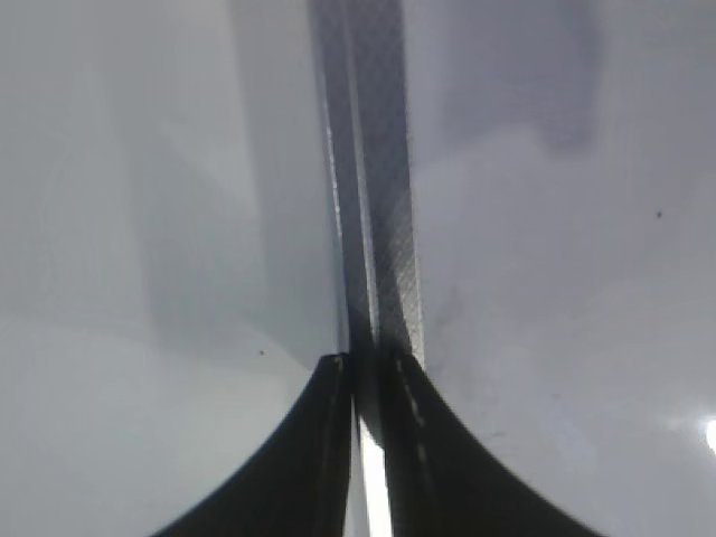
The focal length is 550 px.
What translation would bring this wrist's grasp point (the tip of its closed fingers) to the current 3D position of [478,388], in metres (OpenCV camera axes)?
(0.023, -0.005, 0.000)

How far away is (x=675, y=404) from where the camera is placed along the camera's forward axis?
127 mm

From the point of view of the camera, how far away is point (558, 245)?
0.375 feet

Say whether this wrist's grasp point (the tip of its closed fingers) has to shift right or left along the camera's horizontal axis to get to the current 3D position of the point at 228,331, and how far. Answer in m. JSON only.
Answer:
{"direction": "left", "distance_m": 0.029}

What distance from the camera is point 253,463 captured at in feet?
0.25

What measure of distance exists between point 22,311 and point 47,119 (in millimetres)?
37

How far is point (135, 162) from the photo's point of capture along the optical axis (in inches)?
4.00

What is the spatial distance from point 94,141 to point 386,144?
5.3cm

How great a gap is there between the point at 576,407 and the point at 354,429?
5.0cm

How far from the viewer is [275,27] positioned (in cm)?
9.9

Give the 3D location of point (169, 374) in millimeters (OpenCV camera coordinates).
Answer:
(-38, 25, 112)

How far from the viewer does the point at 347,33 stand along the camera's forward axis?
100 mm

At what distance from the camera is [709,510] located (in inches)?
5.36

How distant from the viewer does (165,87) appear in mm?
99

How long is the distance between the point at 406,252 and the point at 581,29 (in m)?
0.05

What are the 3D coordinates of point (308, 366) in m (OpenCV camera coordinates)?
(-0.010, 0.024, 0.116)

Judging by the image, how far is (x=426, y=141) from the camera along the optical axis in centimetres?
10.6

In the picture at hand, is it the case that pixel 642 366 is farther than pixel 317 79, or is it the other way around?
pixel 642 366

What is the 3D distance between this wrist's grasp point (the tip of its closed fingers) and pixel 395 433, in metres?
0.03

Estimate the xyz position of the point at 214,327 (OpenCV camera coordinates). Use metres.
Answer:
(-0.029, 0.015, 0.111)

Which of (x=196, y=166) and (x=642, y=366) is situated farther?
(x=642, y=366)

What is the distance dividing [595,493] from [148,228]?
0.382 feet

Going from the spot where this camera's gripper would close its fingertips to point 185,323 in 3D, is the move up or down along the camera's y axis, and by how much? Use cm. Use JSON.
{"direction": "up", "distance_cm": 2.1}

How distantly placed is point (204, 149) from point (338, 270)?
0.115 feet
